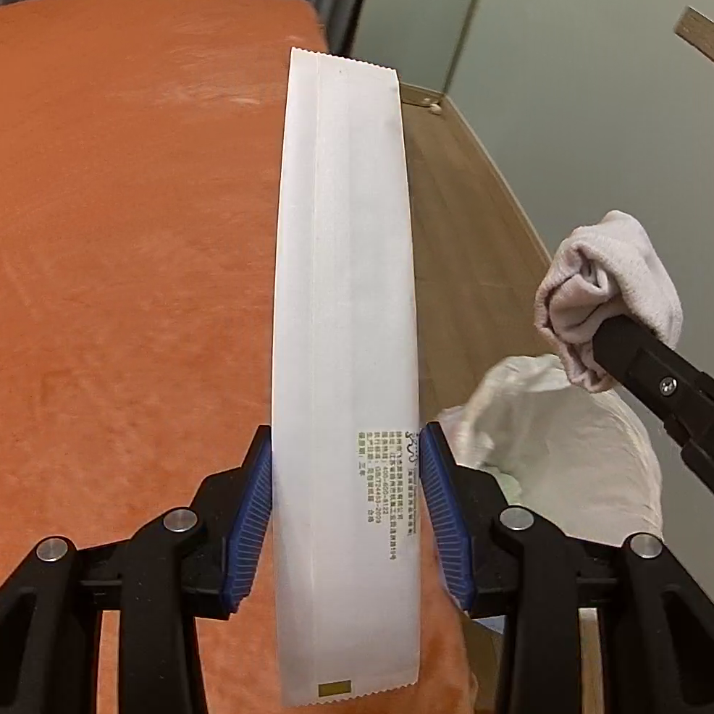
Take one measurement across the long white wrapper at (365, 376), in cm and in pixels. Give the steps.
Physical size ≈ 3.9 cm
Edges: (273, 377), (416, 376)
Size in the image = √((416 − 273)² + (377 − 376)²) = 143 px
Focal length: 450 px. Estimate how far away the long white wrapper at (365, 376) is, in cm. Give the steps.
Distance = focal length × physical size / size in the image = 450 × 3.9 / 143 = 12.3 cm
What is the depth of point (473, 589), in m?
0.063
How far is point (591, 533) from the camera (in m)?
0.401
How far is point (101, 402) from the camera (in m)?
0.312
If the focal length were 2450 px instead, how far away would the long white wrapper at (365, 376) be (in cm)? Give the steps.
Distance = focal length × physical size / size in the image = 2450 × 3.9 / 143 = 66.8 cm
